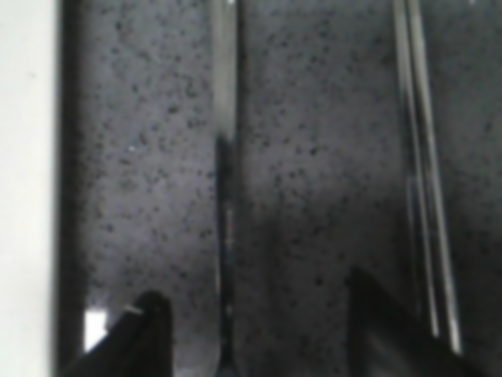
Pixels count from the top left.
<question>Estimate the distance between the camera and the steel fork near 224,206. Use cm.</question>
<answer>17.0 centimeters</answer>
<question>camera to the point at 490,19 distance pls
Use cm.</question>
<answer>17.5 centimeters</answer>
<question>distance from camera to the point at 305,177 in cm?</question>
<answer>17.2 centimeters</answer>
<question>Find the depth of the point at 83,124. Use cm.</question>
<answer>17.3 centimeters</answer>
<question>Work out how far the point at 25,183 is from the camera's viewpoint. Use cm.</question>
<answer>17.0 centimeters</answer>
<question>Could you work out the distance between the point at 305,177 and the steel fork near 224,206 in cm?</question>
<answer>2.8 centimeters</answer>
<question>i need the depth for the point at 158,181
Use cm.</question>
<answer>17.2 centimeters</answer>
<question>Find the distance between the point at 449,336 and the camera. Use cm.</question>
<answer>16.8 centimeters</answer>
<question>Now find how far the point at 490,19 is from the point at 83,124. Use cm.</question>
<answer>13.7 centimeters</answer>
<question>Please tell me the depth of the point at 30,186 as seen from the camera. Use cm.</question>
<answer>17.0 centimeters</answer>
